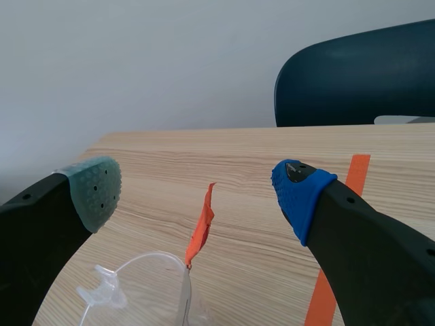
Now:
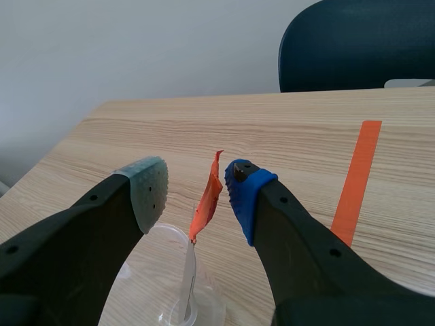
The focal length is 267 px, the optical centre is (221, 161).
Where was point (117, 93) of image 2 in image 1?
[120, 124]
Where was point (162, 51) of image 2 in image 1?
[165, 86]
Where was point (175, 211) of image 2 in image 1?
[173, 241]
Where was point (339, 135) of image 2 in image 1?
[331, 168]
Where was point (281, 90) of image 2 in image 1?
[277, 125]
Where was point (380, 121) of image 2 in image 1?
[368, 155]
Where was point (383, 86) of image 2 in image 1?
[372, 122]
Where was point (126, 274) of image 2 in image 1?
[123, 303]
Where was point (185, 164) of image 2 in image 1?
[183, 194]
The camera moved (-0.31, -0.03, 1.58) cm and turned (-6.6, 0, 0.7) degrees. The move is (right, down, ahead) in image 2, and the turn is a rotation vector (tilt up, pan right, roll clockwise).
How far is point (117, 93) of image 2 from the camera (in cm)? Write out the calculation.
Match in image 1: (120, 124)
Lens distortion: small
Without the rotation = (120, 124) rotated by (6.6, 0, -0.7) degrees = (117, 93)
Shift in x = 117 - 117 = 0 px, too small to triangulate
Depth by eye ≈ 93.4 cm
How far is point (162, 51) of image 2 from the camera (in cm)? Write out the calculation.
Match in image 1: (165, 86)
Lens distortion: small
Without the rotation = (165, 86) rotated by (6.6, 0, -0.7) degrees = (162, 52)
Shift in y = 52 - 51 = 1 px, too small to triangulate
Depth by eye ≈ 87.1 cm
